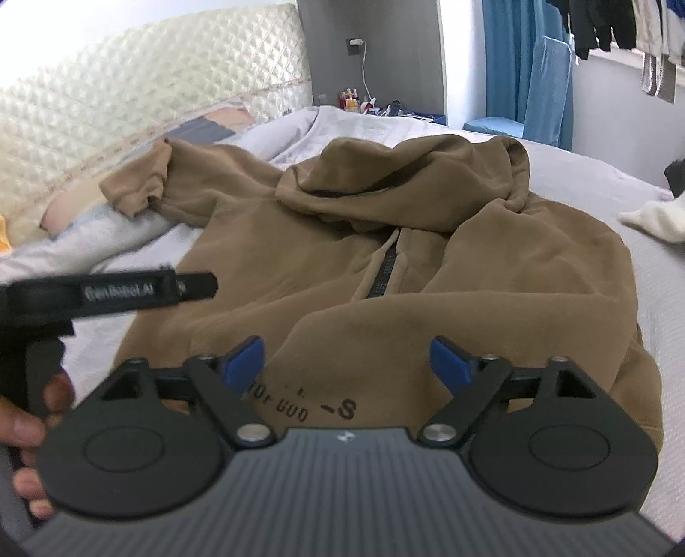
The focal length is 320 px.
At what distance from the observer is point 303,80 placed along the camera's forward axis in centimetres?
127.8

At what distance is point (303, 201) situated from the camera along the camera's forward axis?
42.0 cm

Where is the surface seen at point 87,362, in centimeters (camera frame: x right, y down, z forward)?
(-33.4, 11.7, 29.7)

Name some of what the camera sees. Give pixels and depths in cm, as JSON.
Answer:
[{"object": "cream quilted headboard", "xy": [150, 86], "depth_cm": 74.2}]

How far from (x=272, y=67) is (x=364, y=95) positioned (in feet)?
2.213

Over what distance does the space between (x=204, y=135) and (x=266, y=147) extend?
29.0cm

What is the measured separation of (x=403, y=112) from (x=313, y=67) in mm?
534

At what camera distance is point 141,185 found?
19.79 inches

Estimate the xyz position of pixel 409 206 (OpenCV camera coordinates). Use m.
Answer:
(0.072, -0.075, 0.358)

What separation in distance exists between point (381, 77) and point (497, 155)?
4.716 ft

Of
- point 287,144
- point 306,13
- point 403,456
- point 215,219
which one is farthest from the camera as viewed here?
point 306,13

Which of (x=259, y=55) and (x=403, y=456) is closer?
(x=403, y=456)

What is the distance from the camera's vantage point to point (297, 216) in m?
0.441

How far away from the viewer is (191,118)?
914 millimetres

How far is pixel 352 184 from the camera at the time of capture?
1.232 feet

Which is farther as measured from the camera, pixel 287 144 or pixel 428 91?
pixel 428 91

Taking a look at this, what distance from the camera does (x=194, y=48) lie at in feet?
2.662

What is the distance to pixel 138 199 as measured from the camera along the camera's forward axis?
48.7 centimetres
